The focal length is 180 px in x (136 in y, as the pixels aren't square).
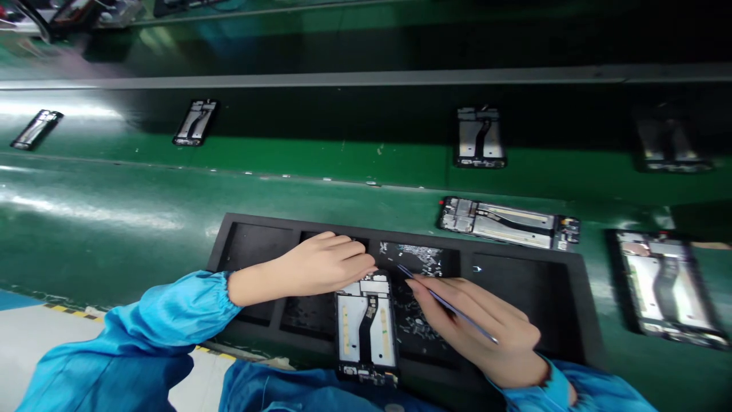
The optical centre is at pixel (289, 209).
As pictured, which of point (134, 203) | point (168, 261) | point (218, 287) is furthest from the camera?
point (134, 203)

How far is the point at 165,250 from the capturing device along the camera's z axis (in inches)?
13.36

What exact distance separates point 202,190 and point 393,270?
386 mm

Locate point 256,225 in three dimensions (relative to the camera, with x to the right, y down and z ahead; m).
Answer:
(-0.056, 0.035, 0.306)

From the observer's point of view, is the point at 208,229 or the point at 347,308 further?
the point at 208,229

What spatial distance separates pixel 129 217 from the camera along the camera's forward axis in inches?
15.02

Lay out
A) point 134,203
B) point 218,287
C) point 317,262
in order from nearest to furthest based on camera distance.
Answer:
1. point 317,262
2. point 218,287
3. point 134,203

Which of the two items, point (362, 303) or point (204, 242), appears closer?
point (362, 303)

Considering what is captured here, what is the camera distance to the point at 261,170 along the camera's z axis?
372 mm

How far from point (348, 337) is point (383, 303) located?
73 millimetres

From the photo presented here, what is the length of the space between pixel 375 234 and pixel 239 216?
0.220 meters

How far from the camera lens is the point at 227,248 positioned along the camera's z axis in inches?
12.48

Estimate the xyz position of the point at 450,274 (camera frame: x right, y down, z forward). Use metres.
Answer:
(0.232, 0.124, 0.262)

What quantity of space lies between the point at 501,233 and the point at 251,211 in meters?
0.399

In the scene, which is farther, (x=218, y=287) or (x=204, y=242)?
(x=204, y=242)

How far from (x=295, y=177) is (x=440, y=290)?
0.962 feet

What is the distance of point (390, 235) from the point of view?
0.872ft

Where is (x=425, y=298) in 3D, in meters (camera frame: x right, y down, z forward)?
(0.151, 0.132, 0.202)

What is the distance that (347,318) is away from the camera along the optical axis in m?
0.241

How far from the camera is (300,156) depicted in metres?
0.367

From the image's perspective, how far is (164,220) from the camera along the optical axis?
36.4 cm

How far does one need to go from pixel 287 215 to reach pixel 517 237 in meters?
0.350

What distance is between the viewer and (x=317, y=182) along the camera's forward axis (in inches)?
13.33
